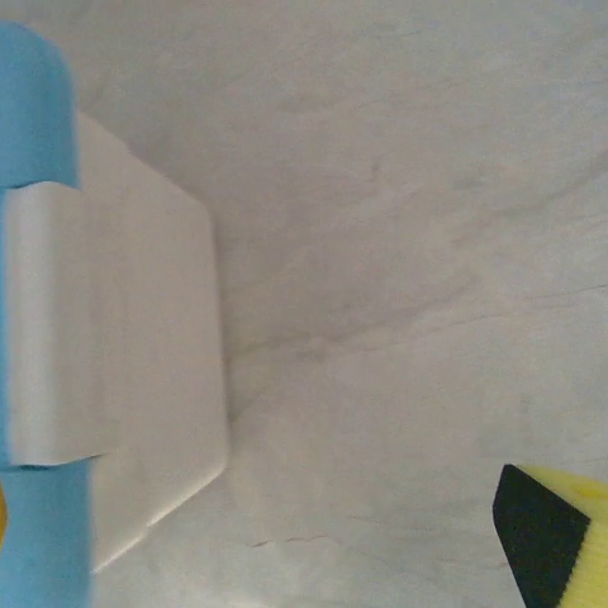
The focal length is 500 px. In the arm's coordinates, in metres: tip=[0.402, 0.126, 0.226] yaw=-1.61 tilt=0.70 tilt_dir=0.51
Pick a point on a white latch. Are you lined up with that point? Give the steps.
White latch: at (50, 329)
Going straight down, the gripper lands at: (398, 408)
Error right in the image ≈ -0.086 m
Error up in the image ≈ 0.038 m
Image right, in the arm's axes = (cos(yaw), sin(yaw)) = (cos(-1.61), sin(-1.61)) = (-0.039, -0.999)
Image up, in the arm's axes = (-sin(yaw), cos(yaw)) = (0.999, -0.039)
Move = error right × image right + error up × image up = -0.086 × (-0.039, -0.999) + 0.038 × (0.999, -0.039) = (0.041, 0.084) m
Goal = tip + move = (0.402, 0.126) + (0.041, 0.084) = (0.443, 0.210) m
Distance to move = √(0.041² + 0.084²) = 0.093 m
Lined up (within 0.02 m)? 0.093 ≥ 0.02, so no
